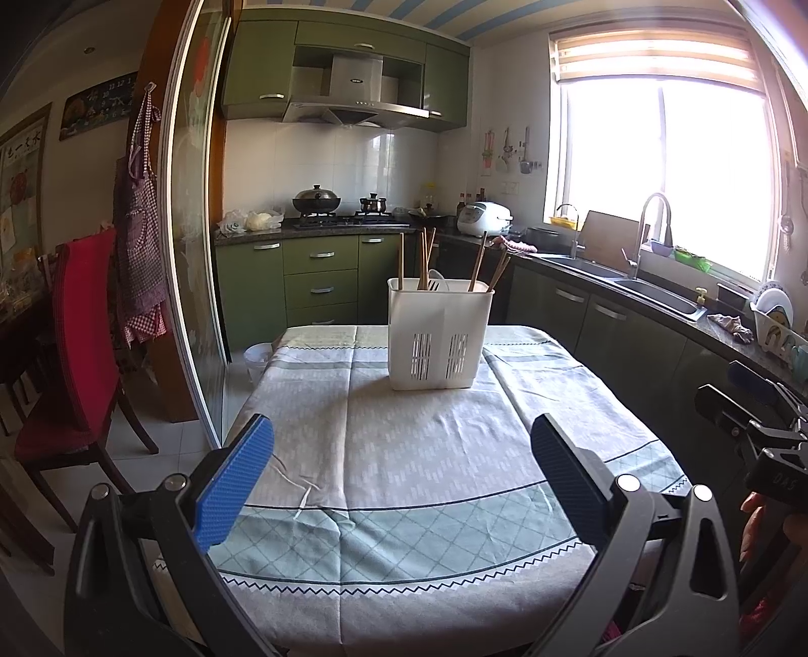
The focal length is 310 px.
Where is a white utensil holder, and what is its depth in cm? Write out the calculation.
Pixel: (440, 340)
Endpoints: (388, 334), (484, 334)
Span in pixels = 484 − 388 = 96 px
True span ≈ 13.7 cm
Depth = focal length × true span ÷ span in pixels = 310 × 13.7 ÷ 96 = 44.2 cm
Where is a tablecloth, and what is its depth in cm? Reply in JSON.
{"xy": [414, 455], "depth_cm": 34.2}
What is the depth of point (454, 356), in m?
0.446
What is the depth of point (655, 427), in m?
0.723
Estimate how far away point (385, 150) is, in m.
2.180
